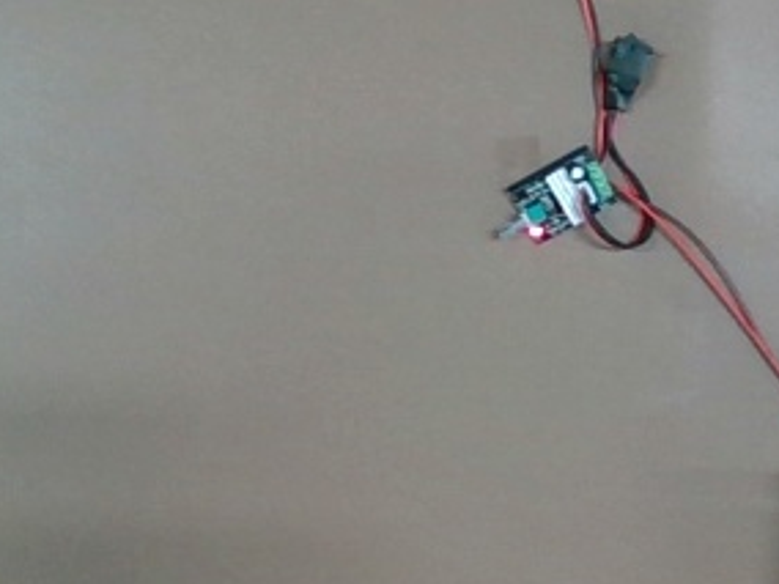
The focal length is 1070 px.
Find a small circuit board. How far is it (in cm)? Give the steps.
Location: (558, 196)
Edge pixels: (506, 226), (605, 172)
Apparent span = √((605 − 506)² + (226 − 172)²) = 113 px
Actual span ≈ 6.0 cm
Distance = focal length × actual span ÷ apparent span = 1070 × 6.0 ÷ 113 = 56.8 cm
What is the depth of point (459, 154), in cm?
57.3
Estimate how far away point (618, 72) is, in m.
0.56
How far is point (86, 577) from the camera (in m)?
0.59
